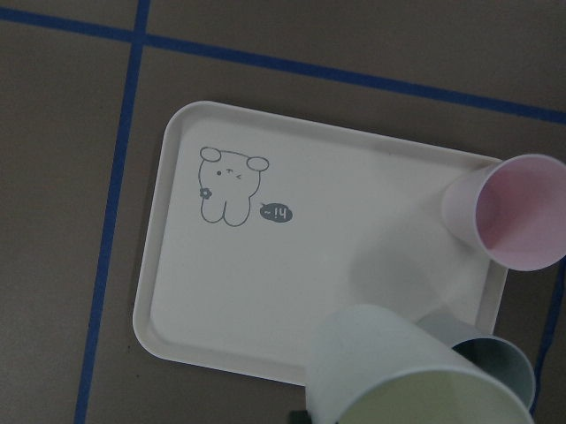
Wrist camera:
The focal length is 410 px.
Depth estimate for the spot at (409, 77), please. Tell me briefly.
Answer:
The depth of the spot at (409, 77) is 357 mm.
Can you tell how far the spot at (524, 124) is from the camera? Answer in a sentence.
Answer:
The distance between the camera and the spot at (524, 124) comes out to 360 mm.
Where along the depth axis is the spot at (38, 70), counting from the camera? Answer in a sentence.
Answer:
The distance between the camera and the spot at (38, 70) comes out to 356 mm.
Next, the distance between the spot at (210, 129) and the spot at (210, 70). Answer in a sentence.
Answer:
The real-world distance between the spot at (210, 129) and the spot at (210, 70) is approximately 51 mm.
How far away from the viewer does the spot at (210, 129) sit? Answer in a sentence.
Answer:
The camera is separated from the spot at (210, 129) by 358 mm.
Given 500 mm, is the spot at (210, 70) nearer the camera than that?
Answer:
yes
